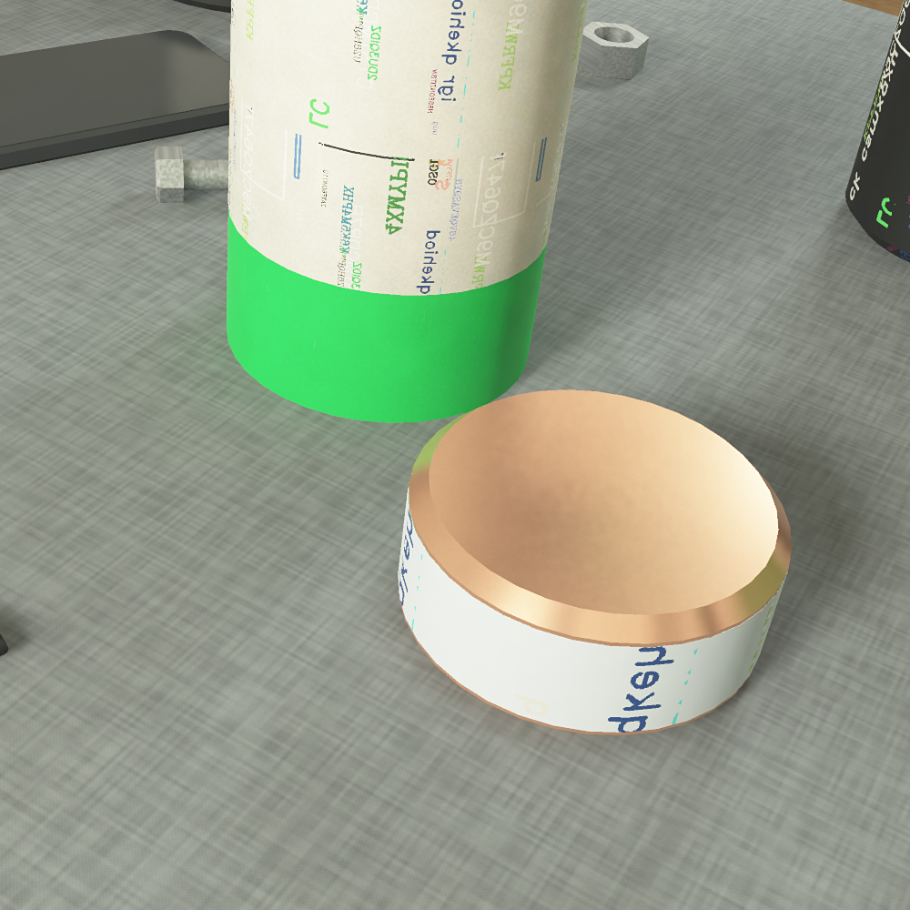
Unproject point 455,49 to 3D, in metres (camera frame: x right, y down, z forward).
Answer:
(0.000, -0.091, 0.324)

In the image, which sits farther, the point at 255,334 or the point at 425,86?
the point at 255,334

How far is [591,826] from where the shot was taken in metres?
0.287

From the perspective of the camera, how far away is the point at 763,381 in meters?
0.422

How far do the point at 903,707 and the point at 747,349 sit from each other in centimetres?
14.4

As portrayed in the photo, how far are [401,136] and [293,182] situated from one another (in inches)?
1.25

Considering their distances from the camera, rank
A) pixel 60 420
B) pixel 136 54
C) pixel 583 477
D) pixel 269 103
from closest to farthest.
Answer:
pixel 583 477, pixel 269 103, pixel 60 420, pixel 136 54

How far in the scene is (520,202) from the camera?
1.183 ft

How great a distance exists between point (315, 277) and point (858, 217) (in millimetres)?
224

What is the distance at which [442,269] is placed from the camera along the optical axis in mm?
360

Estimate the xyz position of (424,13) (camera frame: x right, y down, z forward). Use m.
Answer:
(-0.007, -0.097, 0.318)

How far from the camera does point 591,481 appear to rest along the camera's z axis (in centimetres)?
31.8

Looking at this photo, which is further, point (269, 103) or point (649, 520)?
point (269, 103)

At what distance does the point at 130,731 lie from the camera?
0.293m

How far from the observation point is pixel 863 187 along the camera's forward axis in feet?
1.623

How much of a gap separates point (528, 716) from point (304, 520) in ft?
0.268

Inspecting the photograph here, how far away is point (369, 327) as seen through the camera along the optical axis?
14.46 inches
